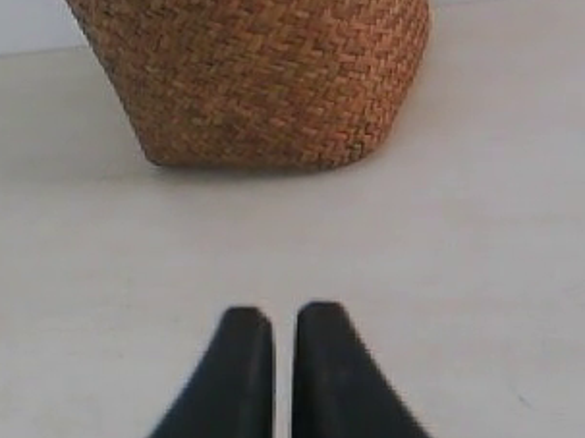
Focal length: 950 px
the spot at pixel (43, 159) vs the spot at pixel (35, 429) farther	The spot at pixel (43, 159)
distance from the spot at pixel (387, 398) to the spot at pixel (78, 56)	30.0 in
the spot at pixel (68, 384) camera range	19.0 in
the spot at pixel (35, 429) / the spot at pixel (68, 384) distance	1.1 in
